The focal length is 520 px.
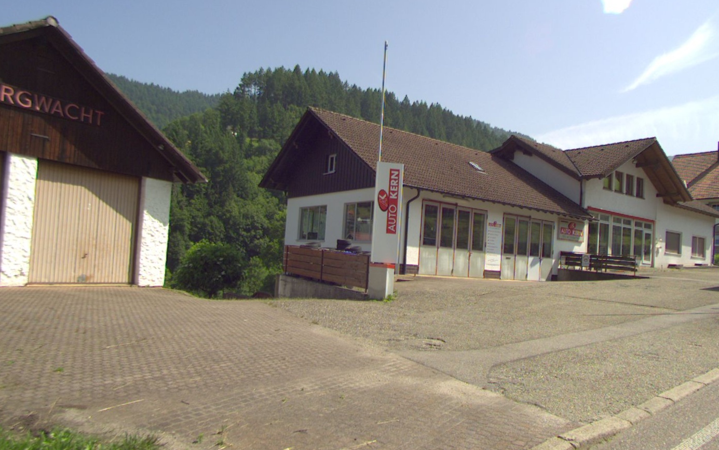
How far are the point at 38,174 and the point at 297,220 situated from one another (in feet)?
55.1

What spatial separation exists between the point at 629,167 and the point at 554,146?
178 inches

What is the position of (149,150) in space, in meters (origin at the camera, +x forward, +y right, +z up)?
(14.06, -5.72, 1.93)

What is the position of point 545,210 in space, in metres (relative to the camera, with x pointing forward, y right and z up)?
(26.30, 9.48, 0.68)

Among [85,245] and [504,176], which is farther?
[504,176]

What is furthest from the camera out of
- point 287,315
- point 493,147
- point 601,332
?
point 493,147

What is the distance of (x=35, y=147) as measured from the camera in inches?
462

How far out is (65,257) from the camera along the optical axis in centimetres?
1256

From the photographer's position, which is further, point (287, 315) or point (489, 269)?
point (489, 269)

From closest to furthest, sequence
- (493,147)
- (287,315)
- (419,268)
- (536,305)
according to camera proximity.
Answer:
(287,315) → (536,305) → (419,268) → (493,147)

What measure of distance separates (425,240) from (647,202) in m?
18.6

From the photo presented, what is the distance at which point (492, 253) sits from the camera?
23992mm

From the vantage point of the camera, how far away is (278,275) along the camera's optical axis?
17.8m

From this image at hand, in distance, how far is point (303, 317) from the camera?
31.4 ft

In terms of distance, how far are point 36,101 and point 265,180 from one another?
679 inches

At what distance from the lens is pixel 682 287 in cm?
1769

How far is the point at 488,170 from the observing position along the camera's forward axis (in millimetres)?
27916

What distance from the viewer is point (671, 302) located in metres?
13.4

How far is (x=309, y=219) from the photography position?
1086 inches

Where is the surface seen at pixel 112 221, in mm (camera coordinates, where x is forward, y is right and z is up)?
(13496, -6482, 78)

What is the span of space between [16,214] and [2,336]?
642 cm

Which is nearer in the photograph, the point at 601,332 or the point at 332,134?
the point at 601,332

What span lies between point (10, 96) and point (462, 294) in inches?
469
